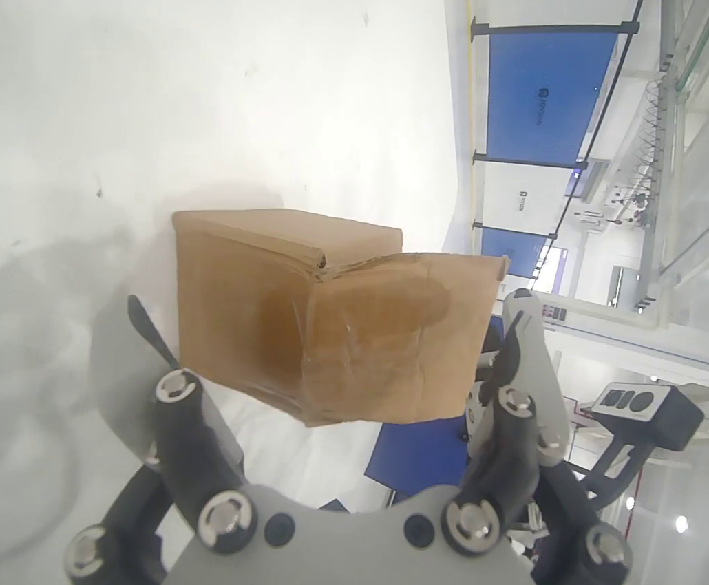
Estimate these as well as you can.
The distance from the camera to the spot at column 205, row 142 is 0.5 feet.
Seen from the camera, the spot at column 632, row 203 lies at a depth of 20.5 feet.
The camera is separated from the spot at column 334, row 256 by 0.4 feet.
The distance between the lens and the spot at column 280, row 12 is 0.6 feet.
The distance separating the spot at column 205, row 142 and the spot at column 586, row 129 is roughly 12.5 feet.
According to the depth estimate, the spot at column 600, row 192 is 20.9 feet from the camera.
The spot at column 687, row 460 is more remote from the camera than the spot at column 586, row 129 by 10.9 feet.
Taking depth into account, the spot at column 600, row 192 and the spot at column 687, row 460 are 19.2 feet apart.
